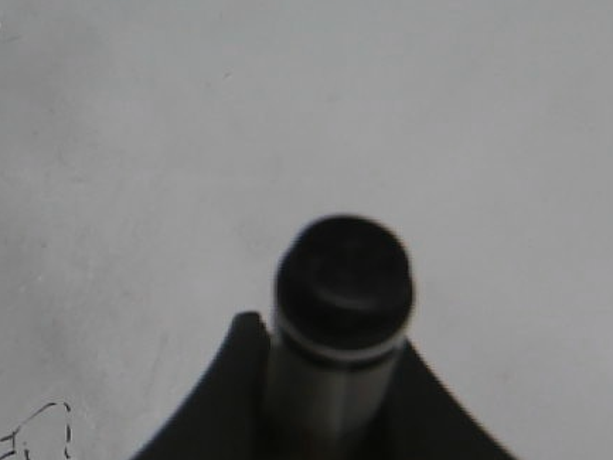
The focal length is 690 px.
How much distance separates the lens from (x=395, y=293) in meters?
0.074

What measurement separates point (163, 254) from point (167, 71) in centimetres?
12.6

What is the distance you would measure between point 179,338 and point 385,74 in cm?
16.9

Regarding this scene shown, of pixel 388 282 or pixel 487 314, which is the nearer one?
pixel 388 282

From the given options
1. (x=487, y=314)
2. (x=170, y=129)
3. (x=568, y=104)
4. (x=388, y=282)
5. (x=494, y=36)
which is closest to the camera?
(x=388, y=282)

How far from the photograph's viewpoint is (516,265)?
0.287 m

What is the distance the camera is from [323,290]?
0.072m

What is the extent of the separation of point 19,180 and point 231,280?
158mm

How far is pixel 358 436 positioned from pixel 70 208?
1.044 ft

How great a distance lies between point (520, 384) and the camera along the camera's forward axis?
26.4 cm

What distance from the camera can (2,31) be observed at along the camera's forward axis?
1.576 ft

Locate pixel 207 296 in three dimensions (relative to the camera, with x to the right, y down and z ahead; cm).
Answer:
(-4.5, 3.0, 32.2)

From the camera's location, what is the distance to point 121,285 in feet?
1.114

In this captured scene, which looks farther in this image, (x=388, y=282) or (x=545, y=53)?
(x=545, y=53)

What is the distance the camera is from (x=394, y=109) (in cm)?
34.5

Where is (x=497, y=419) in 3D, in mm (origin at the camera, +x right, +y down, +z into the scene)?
(70, 69, 260)

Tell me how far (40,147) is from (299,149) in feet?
0.532

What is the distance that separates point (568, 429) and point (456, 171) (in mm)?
119

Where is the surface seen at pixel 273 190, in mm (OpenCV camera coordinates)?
(-16, -20, 342)

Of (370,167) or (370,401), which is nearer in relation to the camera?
(370,401)

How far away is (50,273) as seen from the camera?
356 millimetres

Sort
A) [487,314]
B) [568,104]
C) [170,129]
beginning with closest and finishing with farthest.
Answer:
[487,314]
[568,104]
[170,129]

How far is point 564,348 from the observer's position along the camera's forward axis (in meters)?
0.266
